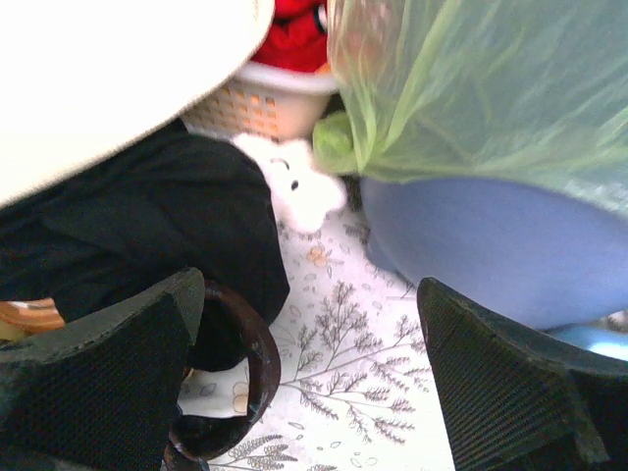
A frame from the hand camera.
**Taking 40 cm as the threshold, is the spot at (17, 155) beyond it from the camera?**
no

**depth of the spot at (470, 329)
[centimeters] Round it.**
10 cm

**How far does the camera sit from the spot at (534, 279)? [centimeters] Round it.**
16 cm

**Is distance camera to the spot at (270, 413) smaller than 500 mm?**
yes

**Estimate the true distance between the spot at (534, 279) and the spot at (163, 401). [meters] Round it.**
0.15 m

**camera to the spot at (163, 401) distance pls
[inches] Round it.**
5 in

